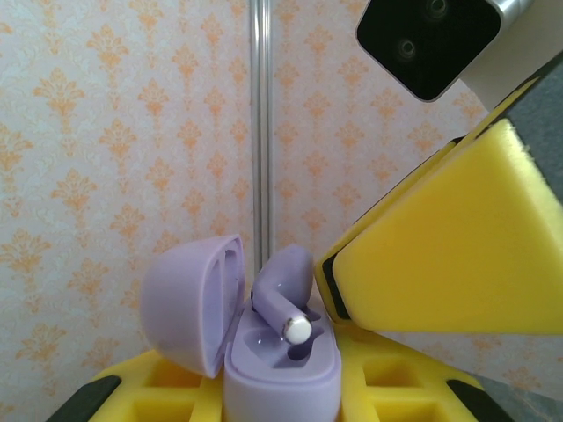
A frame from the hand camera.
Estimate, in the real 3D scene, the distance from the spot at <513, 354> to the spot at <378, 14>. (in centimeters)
around 71.8cm
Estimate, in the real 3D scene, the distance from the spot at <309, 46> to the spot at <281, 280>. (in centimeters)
around 70.4cm
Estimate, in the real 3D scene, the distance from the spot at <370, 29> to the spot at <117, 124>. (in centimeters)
around 44.8cm
